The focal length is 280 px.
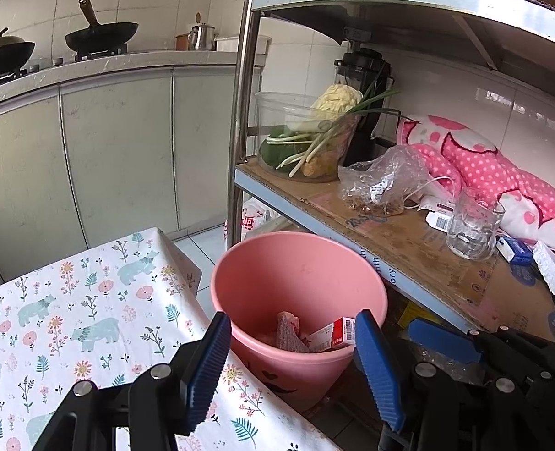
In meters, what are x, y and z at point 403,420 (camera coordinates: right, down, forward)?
(0.033, 0.052, 0.057)

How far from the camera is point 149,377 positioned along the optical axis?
2.76 inches

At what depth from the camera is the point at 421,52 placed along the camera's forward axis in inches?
22.01

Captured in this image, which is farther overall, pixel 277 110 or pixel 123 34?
pixel 123 34

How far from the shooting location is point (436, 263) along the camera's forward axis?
14.01 inches

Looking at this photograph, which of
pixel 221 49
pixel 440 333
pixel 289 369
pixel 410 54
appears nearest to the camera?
pixel 440 333

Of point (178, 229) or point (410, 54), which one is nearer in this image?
point (410, 54)

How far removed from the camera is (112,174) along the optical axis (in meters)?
0.855

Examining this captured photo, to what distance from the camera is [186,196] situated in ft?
3.630

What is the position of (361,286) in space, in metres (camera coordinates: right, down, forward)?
(0.123, 0.089, 0.398)

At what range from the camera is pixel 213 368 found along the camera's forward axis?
8.8 centimetres

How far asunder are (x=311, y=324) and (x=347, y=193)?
0.800 ft

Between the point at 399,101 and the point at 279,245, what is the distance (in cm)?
53.9

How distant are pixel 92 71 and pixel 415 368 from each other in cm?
97.5

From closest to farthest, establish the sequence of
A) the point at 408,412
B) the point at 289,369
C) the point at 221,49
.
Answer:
the point at 408,412 → the point at 289,369 → the point at 221,49

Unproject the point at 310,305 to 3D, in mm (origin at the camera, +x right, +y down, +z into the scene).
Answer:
(57, 142, 485)

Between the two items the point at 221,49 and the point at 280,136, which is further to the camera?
the point at 221,49

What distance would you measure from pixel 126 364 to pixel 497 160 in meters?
0.706

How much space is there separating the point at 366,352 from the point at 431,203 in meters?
0.450

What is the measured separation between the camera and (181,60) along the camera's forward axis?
0.809 meters

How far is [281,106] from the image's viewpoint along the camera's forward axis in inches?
19.19

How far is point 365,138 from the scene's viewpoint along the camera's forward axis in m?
0.619

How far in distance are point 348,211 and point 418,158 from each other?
14.8 centimetres
